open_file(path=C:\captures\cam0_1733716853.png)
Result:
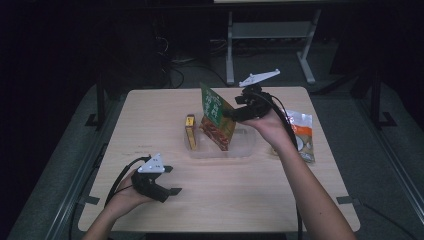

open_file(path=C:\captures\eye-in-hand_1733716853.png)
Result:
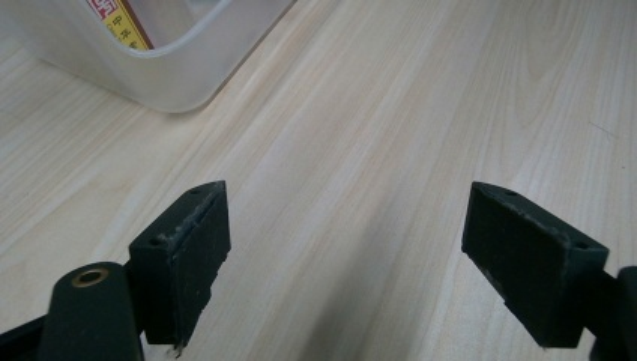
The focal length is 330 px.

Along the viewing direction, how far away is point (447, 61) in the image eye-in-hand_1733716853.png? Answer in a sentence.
The depth of point (447, 61) in the image eye-in-hand_1733716853.png is 0.209 meters.

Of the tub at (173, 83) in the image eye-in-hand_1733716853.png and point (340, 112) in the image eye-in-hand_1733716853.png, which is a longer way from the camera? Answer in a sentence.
Of the two, the tub at (173, 83) in the image eye-in-hand_1733716853.png and point (340, 112) in the image eye-in-hand_1733716853.png, the farther is point (340, 112) in the image eye-in-hand_1733716853.png.

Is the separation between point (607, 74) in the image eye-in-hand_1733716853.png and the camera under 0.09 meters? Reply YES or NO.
NO

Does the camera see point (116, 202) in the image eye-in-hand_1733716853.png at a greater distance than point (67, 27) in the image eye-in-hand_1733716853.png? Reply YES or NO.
YES

